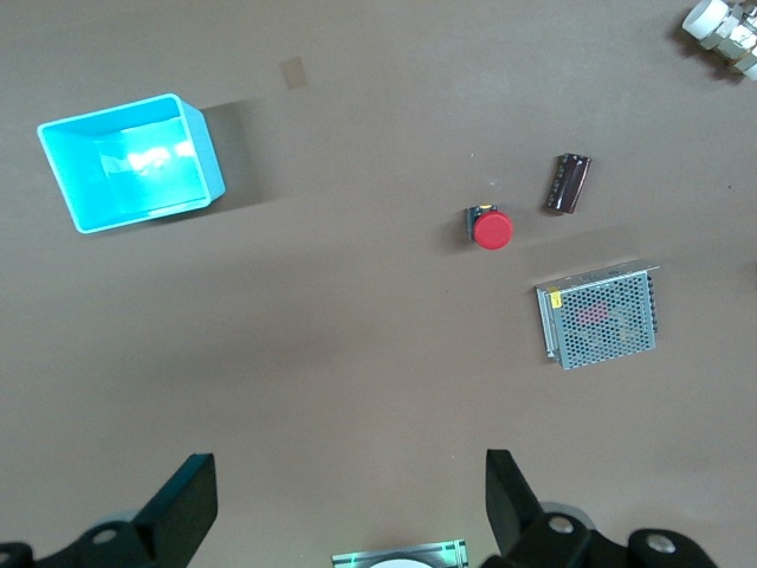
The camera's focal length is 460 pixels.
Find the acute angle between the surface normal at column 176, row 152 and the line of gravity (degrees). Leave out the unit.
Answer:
0
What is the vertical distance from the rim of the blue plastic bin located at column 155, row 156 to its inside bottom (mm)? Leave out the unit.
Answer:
69
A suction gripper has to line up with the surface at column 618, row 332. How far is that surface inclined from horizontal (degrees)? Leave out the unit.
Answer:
2
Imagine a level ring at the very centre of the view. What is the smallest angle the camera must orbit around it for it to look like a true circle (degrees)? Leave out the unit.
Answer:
15
